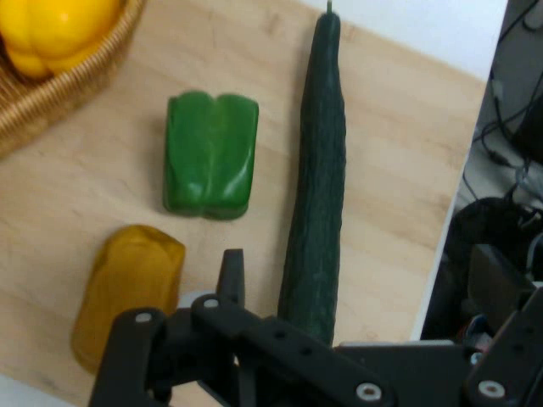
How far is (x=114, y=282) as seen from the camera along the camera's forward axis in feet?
0.977

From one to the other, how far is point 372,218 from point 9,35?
0.895 feet

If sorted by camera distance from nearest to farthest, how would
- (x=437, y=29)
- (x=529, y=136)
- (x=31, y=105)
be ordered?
(x=31, y=105), (x=437, y=29), (x=529, y=136)

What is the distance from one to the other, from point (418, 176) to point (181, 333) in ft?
1.027

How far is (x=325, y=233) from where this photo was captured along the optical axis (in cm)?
34.1

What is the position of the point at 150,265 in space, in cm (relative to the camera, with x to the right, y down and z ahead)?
(-7.1, 3.7, 30.2)

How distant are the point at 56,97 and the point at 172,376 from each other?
242 mm

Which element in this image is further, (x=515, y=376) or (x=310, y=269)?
(x=310, y=269)

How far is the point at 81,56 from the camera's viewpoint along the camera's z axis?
13.28 inches

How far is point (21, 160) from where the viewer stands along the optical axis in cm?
35.4

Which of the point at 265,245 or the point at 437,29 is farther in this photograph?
the point at 437,29

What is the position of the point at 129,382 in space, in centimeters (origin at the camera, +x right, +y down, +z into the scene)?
(-2.9, 3.6, 10.4)

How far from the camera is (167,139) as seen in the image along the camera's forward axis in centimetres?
31.5

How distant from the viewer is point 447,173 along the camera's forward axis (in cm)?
41.3

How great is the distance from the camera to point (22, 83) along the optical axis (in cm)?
37.0

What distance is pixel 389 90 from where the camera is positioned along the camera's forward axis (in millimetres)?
431

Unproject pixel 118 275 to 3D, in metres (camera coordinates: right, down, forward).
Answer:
(-0.089, 0.043, 0.299)

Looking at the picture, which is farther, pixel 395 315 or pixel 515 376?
pixel 395 315

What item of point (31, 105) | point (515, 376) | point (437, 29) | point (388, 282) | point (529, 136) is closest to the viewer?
point (515, 376)

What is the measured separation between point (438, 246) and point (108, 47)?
272mm

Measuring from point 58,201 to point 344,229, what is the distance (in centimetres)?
20.2

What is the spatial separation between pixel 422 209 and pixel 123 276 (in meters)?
0.228

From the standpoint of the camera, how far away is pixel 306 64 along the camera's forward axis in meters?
0.423
